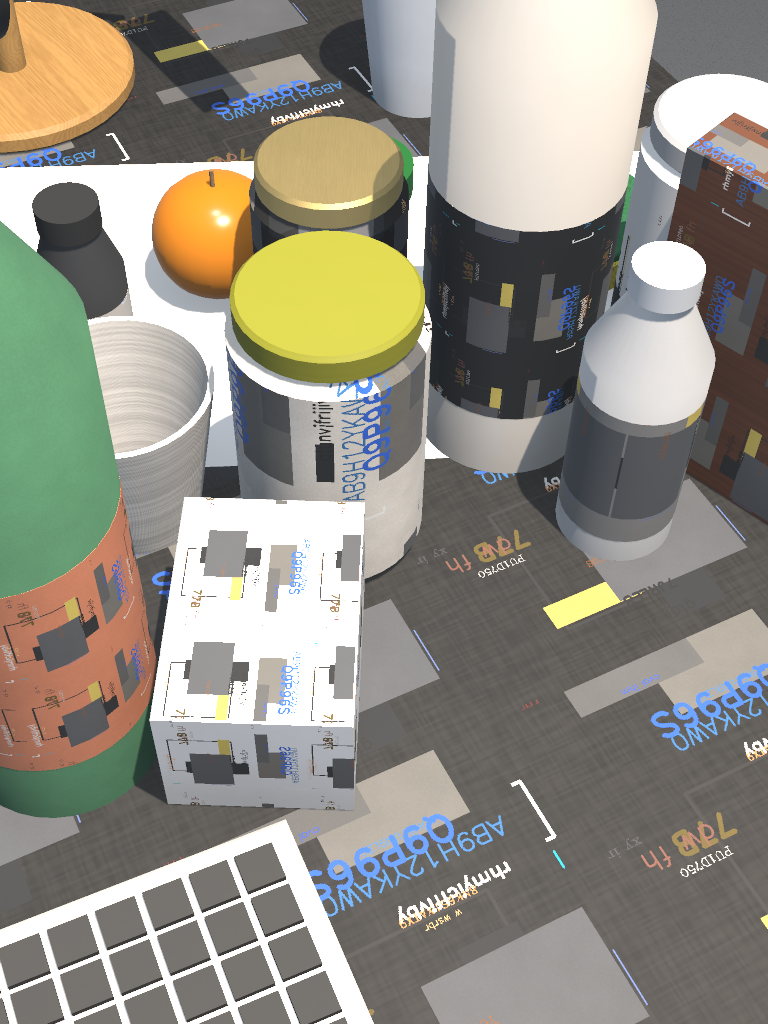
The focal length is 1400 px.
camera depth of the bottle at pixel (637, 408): 594 millimetres.
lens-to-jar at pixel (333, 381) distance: 557 millimetres.
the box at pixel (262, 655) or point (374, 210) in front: The box at pixel (262, 655).
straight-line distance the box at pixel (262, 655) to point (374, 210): 235 millimetres.
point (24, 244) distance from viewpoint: 424 millimetres.
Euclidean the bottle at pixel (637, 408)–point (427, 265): 123 millimetres.
